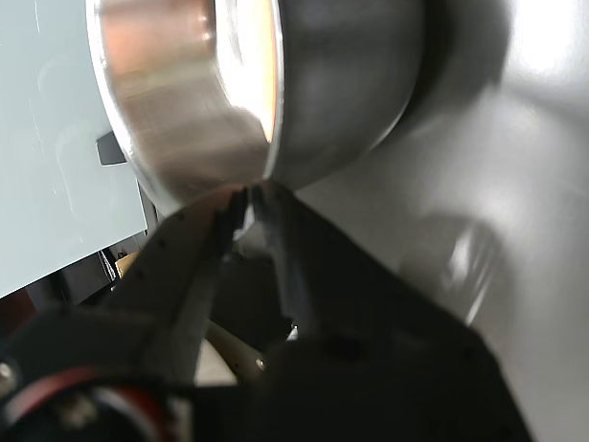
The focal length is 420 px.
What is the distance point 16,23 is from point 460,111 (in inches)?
18.56

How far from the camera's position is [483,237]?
182 millimetres

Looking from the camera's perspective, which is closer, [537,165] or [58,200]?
[537,165]

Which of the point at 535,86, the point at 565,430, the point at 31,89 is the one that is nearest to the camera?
the point at 535,86

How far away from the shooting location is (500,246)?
0.176 m

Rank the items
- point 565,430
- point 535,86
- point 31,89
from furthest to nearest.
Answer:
point 31,89, point 565,430, point 535,86

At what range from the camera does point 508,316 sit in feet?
0.607

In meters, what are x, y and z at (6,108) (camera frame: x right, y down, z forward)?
(-0.349, -0.139, 0.381)

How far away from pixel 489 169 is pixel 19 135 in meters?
0.501

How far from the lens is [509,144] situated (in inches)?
5.99

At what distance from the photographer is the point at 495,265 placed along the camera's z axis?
7.16 inches

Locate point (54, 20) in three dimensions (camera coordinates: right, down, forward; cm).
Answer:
(-28.7, -24.3, 37.2)

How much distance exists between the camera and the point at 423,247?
0.698ft

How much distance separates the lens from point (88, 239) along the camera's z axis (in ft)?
1.810

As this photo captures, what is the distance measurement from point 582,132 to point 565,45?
0.035 m

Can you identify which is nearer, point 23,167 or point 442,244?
point 442,244

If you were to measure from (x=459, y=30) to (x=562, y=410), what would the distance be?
20.8 centimetres

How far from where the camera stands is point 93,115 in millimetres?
474

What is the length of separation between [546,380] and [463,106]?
0.500 feet

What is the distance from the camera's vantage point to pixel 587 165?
0.415ft

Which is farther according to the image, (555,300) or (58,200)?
(58,200)

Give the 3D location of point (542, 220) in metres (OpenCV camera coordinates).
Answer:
(0.109, 0.000, 0.153)

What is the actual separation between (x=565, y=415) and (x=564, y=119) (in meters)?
0.166
